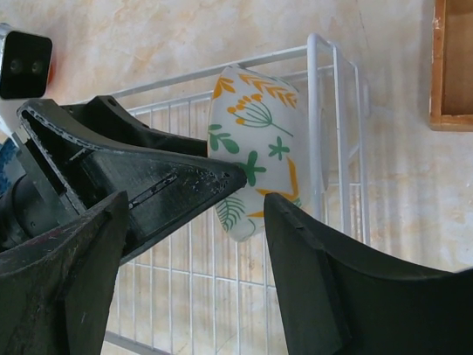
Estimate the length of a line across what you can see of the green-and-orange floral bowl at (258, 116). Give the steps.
Physical size: about 8.7 cm
Edge pixels: (255, 72), (261, 230)
Size in pixels = sqrt((261 - 255)^2 + (230 - 72)^2) = 158 px
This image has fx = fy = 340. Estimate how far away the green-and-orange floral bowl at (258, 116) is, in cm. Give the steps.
Depth = focal length * physical size / size in pixels = 340 * 8.7 / 158 = 18.7 cm
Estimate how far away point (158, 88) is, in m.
0.43
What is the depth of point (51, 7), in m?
0.60
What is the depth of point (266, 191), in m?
0.17
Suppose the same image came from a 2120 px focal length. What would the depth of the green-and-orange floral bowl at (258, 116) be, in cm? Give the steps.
Depth = focal length * physical size / size in pixels = 2120 * 8.7 / 158 = 116.7 cm
